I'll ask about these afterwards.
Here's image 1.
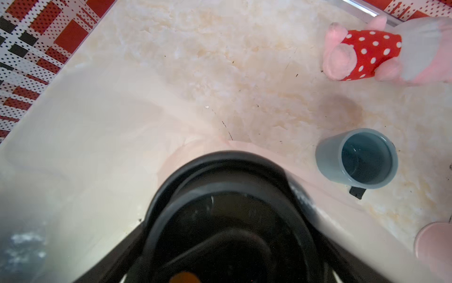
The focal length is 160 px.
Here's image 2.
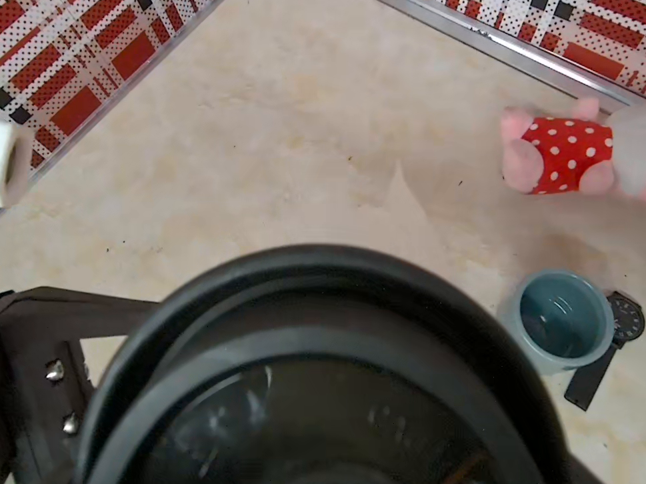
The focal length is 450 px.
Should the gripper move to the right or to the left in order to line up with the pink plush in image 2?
Right.
